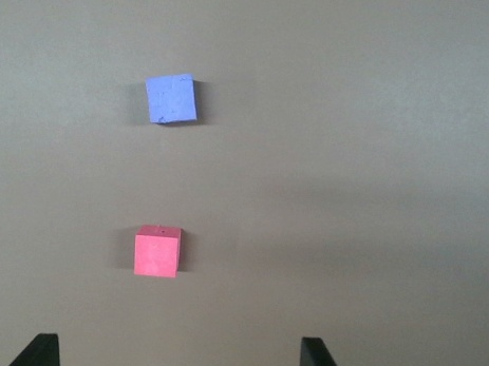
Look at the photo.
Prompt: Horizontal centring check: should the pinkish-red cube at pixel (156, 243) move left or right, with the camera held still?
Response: right

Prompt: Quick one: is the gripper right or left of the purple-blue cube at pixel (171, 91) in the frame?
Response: right

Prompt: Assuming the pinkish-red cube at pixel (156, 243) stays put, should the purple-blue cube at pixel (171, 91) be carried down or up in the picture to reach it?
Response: down

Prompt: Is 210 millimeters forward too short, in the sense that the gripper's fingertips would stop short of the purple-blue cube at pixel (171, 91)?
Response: yes

